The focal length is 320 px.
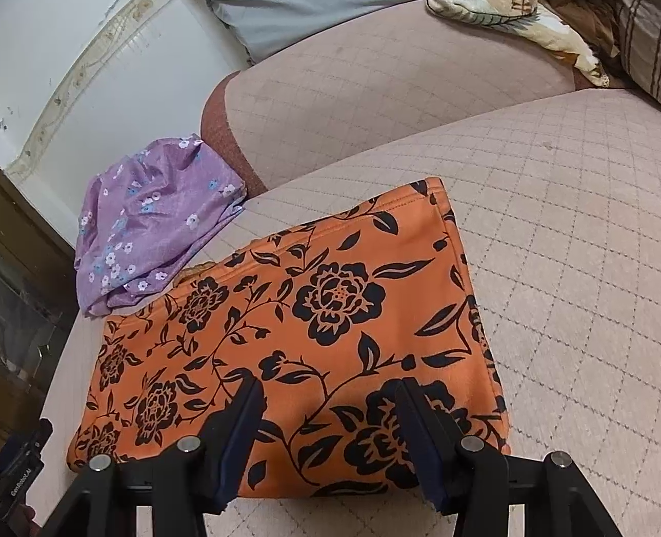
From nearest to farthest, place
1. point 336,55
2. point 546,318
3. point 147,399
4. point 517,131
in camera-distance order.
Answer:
point 546,318, point 147,399, point 517,131, point 336,55

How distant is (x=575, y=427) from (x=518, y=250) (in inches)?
5.95

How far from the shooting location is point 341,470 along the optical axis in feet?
0.517

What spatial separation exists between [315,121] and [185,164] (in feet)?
0.872

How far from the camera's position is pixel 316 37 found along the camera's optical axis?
0.474 m

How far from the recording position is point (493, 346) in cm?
19.1

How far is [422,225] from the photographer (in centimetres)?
25.0

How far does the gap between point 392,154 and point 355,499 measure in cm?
42.3

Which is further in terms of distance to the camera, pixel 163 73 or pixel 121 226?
pixel 163 73

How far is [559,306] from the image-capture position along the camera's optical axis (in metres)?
0.183

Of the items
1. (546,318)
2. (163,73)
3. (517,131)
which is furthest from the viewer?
(163,73)

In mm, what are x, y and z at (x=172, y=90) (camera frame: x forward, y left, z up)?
(679, 423, 496)

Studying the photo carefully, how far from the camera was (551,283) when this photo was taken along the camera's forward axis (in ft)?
0.648

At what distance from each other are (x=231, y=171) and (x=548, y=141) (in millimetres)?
492

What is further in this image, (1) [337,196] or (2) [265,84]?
(2) [265,84]

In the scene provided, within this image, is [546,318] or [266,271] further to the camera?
[266,271]

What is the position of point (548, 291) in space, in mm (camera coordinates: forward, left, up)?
(195, -164, -13)

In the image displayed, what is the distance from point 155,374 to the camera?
0.288m

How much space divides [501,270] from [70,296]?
1317 mm

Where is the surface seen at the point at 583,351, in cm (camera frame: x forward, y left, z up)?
(15.3, -16.9, -5.0)

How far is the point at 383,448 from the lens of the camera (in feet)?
0.523

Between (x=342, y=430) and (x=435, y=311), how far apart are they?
0.317ft

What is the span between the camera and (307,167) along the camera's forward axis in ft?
1.738
